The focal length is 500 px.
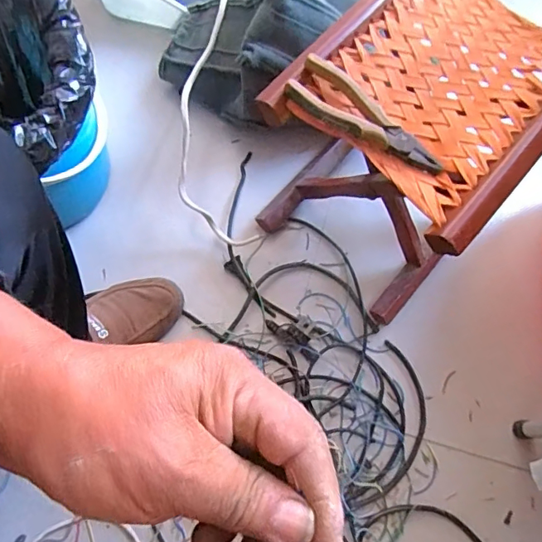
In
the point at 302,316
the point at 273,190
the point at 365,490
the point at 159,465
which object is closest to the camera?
the point at 159,465

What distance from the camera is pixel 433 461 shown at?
0.66m

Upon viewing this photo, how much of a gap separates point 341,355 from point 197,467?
21.58 inches

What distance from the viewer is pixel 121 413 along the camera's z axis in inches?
6.85

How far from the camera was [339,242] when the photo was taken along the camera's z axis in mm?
769

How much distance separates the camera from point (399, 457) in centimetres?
66.0

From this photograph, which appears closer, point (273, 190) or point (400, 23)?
point (400, 23)

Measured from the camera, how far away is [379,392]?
690 mm

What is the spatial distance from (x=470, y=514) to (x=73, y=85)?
2.321 ft

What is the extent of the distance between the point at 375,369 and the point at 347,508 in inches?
7.26

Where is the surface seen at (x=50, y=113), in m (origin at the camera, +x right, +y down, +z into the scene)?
(-0.241, -0.172, 0.544)

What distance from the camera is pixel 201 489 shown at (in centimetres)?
17.1

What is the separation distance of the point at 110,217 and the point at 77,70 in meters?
0.28

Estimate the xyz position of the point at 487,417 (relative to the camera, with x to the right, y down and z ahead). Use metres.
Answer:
(0.295, 0.199, 0.679)

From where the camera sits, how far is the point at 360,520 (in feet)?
2.08

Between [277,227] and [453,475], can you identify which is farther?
[277,227]

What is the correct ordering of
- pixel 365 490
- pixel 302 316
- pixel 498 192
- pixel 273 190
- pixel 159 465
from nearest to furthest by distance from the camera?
pixel 159 465 < pixel 498 192 < pixel 365 490 < pixel 302 316 < pixel 273 190

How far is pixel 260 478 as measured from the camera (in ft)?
0.62

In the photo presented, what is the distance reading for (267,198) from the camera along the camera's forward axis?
793 mm

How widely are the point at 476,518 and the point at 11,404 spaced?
2.101ft

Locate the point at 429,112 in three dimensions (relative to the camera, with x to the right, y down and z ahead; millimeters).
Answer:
(164, -164, 514)

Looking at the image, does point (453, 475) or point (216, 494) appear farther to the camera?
point (453, 475)

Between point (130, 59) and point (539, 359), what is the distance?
2.689 ft
